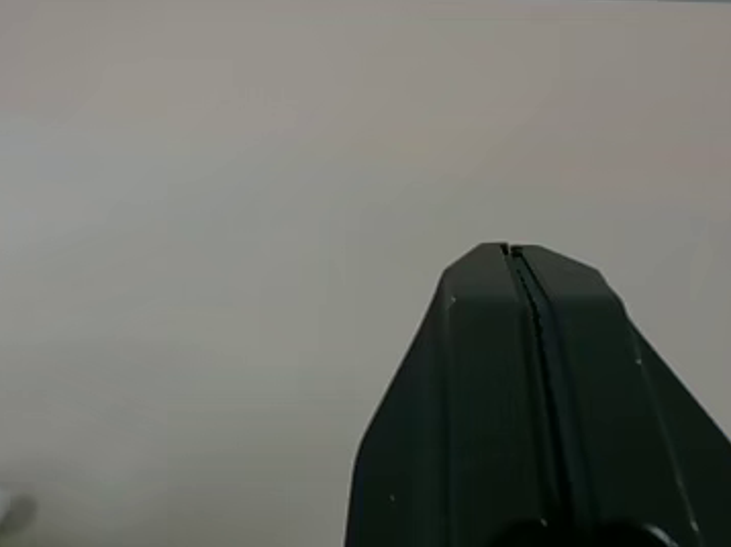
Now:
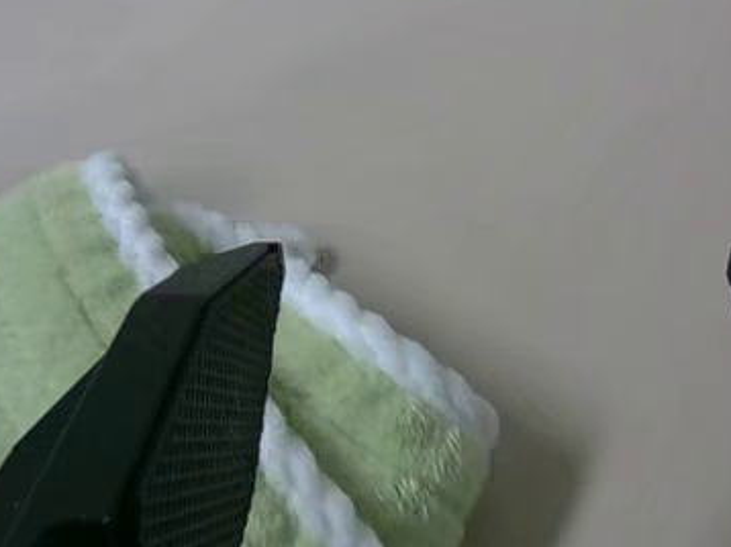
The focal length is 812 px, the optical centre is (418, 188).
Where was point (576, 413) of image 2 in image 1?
out of view
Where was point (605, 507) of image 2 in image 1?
out of view
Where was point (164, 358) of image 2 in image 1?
on the gripper
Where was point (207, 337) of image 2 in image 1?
on the gripper
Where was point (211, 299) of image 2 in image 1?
on the gripper
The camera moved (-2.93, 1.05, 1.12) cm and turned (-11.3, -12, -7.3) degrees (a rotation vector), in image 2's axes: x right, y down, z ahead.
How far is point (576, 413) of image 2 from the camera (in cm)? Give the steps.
In image 1: out of view, so can't triangulate
Depth ≈ 17.0 cm
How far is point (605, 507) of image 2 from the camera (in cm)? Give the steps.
In image 1: out of view, so can't triangulate
Depth ≈ 15.5 cm
